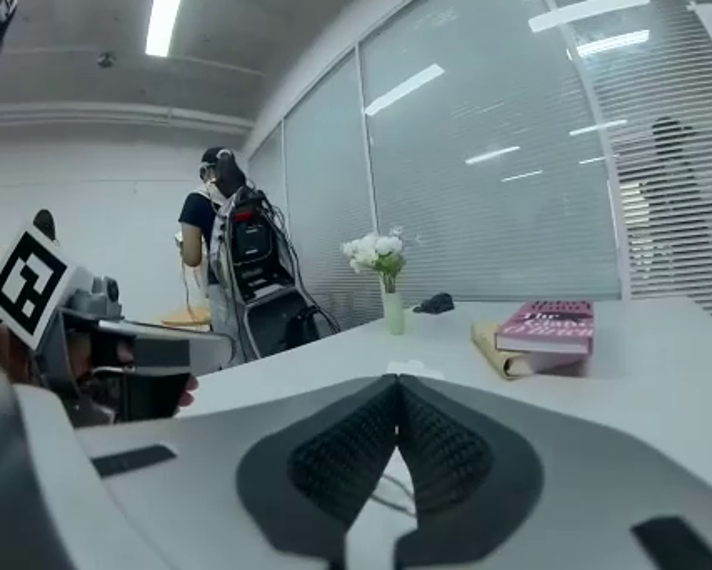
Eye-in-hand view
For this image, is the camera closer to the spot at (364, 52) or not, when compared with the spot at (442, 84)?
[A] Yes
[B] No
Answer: [B]
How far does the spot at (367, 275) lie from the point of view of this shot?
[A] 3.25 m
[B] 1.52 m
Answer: [B]
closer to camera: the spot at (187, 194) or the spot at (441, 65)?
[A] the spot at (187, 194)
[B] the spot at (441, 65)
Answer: [B]
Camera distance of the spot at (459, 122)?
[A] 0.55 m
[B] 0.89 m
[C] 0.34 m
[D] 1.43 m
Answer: [B]
